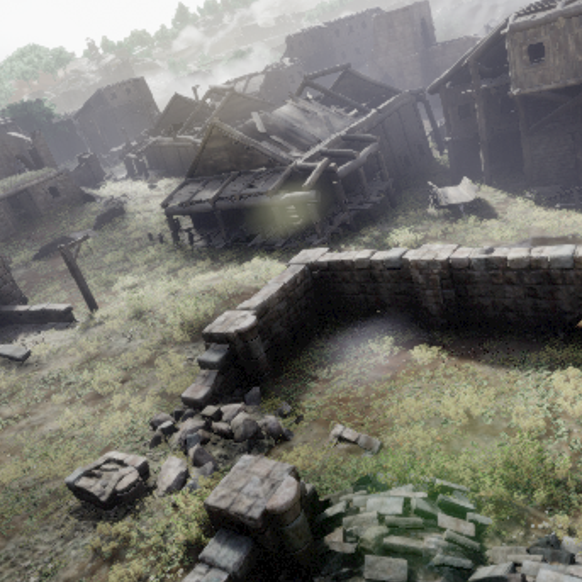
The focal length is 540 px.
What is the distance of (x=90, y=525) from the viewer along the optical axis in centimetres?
1270

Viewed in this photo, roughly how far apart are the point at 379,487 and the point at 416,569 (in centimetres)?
212

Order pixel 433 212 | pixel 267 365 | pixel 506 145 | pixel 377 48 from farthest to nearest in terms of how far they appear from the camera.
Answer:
1. pixel 377 48
2. pixel 506 145
3. pixel 433 212
4. pixel 267 365

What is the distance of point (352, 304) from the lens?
19680 mm

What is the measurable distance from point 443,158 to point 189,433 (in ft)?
105

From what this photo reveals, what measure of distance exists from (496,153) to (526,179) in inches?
318

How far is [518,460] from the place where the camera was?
1100 cm

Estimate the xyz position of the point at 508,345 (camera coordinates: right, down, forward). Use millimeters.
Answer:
(6451, 1575, 15758)

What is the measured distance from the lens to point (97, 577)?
1134cm

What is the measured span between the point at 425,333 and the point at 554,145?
54.4 ft

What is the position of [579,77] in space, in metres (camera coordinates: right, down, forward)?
(13.21, -9.80, 23.70)

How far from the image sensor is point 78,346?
824 inches

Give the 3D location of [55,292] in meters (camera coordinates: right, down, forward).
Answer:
(-12.71, 0.01, 30.34)

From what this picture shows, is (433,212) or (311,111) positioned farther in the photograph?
(311,111)

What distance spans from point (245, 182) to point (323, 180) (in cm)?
437

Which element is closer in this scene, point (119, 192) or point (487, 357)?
point (487, 357)

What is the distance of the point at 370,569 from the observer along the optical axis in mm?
9409

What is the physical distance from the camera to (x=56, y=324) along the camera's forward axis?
23835 mm

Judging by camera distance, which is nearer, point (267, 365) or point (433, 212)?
point (267, 365)

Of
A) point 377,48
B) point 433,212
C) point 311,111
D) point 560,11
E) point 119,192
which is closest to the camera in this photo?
point 560,11

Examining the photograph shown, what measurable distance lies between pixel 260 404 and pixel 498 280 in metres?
7.92

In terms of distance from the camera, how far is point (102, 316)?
23.0 meters

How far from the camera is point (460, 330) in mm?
17043
